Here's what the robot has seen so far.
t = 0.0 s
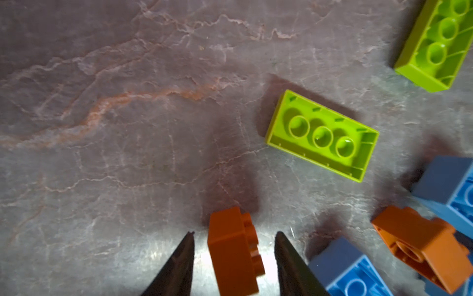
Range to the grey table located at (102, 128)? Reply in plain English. The camera sees the grey table located at (102, 128) at a depth of 10.3 centimetres.
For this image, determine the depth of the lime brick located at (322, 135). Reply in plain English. The z-distance from the camera to the lime brick located at (322, 135) is 10.7 centimetres.
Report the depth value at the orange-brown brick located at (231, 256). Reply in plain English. The orange-brown brick located at (231, 256) lies at roughly 8.6 centimetres from the camera.
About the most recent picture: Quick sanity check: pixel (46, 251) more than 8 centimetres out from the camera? yes
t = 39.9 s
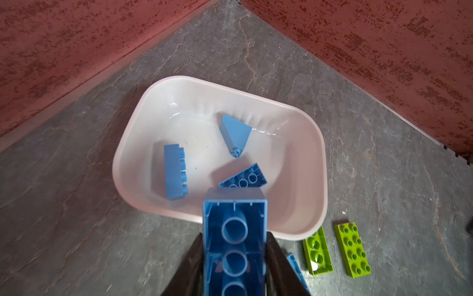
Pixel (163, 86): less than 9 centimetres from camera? no
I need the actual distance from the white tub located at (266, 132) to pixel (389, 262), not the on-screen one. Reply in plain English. The direct distance between the white tub located at (266, 132) and pixel (389, 262) works out to 26.6 centimetres.
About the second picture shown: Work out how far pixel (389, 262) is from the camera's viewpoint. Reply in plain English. Looking through the camera, pixel (389, 262) is about 25.5 centimetres away.
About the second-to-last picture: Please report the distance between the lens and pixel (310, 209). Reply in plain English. The camera sees pixel (310, 209) at a depth of 11.6 centimetres.
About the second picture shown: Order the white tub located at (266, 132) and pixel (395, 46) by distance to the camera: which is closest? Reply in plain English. Of the white tub located at (266, 132) and pixel (395, 46), the shallower in depth is the white tub located at (266, 132).
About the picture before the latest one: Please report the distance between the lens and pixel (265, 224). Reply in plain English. Measured from the camera, pixel (265, 224) is 11.4 centimetres away.
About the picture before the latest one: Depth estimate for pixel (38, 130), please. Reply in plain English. The range from the camera to pixel (38, 130) is 10.0 centimetres.
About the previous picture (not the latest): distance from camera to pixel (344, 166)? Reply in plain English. Seen from the camera, pixel (344, 166) lies at a depth of 10.8 centimetres.
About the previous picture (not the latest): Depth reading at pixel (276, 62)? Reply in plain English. The picture puts pixel (276, 62) at a depth of 10.9 centimetres.
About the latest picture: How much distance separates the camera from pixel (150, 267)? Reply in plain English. The camera is separated from pixel (150, 267) by 19.9 centimetres.
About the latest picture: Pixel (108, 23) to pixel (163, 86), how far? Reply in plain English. The straight-line distance between pixel (108, 23) and pixel (163, 86) is 15.7 centimetres.
